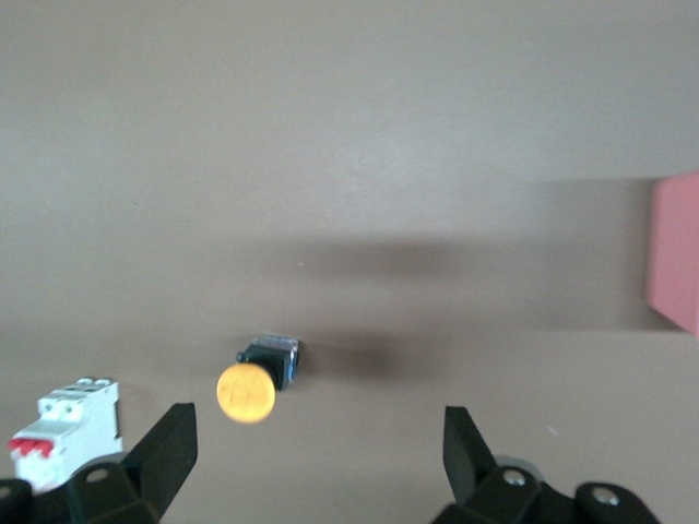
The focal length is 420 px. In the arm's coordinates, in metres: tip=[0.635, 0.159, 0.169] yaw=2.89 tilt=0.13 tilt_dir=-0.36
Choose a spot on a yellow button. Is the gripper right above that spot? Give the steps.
Yellow button: at (246, 386)
Going straight down, the gripper lands at: (364, 317)
Offset right in the picture ≈ -0.068 m
Offset up in the picture ≈ -0.029 m
Picture right, in the arm's axes = (cos(yaw), sin(yaw)) = (cos(2.89), sin(2.89)) = (-0.969, 0.249)
Picture up, in the arm's axes = (-sin(yaw), cos(yaw)) = (-0.249, -0.969)
Move = offset right · picture right + offset up · picture up = -0.068 · (-0.969, 0.249) + (-0.029) · (-0.249, -0.969) = (0.073, 0.011) m
Goal = tip + move = (0.635, 0.159) + (0.073, 0.011) = (0.708, 0.170) m
Length of the move = √(0.073² + 0.011²) = 0.074 m
Lined up (within 0.02 m)? 0.074 ≥ 0.02, so no
